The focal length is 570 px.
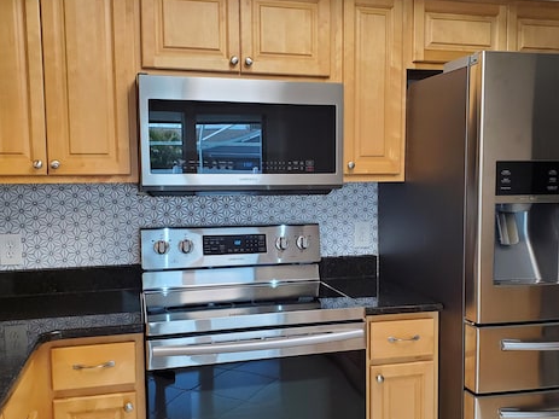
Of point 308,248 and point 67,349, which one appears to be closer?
point 67,349

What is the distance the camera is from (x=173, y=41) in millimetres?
2125

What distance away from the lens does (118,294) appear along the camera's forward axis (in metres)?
2.33

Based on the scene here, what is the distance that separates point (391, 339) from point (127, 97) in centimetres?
131

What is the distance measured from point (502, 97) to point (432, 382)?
1065 millimetres

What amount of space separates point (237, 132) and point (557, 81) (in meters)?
1.11

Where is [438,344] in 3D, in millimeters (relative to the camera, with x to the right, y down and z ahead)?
(606, 514, 2116)

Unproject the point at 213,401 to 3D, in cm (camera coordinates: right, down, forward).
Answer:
(-22, 65, 190)

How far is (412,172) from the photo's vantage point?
2303 mm

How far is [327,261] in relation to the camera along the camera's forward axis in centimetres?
258

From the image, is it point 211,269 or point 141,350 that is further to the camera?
point 211,269

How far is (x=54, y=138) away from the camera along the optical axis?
2.07 meters

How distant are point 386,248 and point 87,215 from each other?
129 centimetres

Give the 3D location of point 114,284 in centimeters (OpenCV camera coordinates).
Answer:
(-68, 31, 238)

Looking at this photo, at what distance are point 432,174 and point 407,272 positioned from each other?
1.51ft

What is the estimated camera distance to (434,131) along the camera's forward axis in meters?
2.14

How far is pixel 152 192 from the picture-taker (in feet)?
6.96

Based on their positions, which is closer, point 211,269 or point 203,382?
point 203,382

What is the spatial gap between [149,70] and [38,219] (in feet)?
2.50

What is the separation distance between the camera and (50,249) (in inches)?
92.3

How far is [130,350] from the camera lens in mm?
1851
